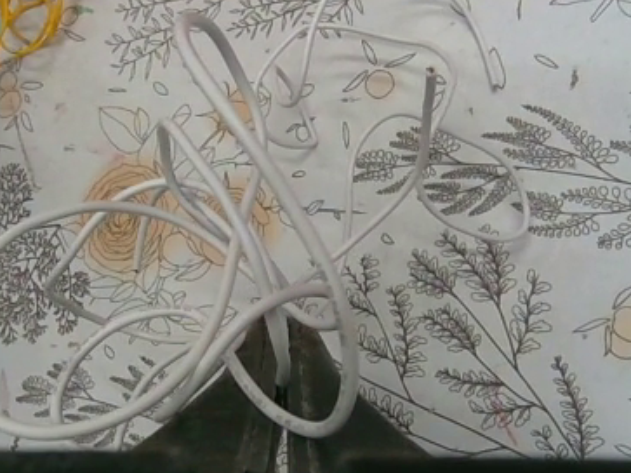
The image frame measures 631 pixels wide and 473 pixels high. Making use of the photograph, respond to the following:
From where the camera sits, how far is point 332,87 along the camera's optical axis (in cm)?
21.8

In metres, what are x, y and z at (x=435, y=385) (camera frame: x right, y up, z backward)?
(0.033, -0.041, -0.190)

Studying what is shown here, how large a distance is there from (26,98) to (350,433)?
0.23 metres

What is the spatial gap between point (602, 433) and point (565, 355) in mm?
21

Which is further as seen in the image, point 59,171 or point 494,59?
point 59,171

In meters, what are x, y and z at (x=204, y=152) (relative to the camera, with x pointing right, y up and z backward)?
(-0.038, 0.028, -0.230)

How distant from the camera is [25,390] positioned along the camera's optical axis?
0.783 ft

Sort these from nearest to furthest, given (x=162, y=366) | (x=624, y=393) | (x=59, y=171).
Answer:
(x=624, y=393), (x=162, y=366), (x=59, y=171)

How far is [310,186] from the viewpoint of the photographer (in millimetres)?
214

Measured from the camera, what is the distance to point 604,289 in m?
0.18

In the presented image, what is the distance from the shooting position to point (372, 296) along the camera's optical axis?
0.659 ft

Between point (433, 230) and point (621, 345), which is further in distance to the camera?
point (433, 230)

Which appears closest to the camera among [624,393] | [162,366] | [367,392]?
[624,393]

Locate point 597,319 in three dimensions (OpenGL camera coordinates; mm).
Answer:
(73, -22, -179)

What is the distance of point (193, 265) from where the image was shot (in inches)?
8.81

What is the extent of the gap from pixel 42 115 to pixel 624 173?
20.4cm

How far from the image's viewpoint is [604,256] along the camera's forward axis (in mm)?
181

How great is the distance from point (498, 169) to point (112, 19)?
0.508 feet

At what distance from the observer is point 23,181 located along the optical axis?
256 mm

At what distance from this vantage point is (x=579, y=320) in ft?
0.59

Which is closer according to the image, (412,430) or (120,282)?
(412,430)

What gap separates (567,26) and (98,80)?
0.16 metres

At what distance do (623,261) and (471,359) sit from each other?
47 mm
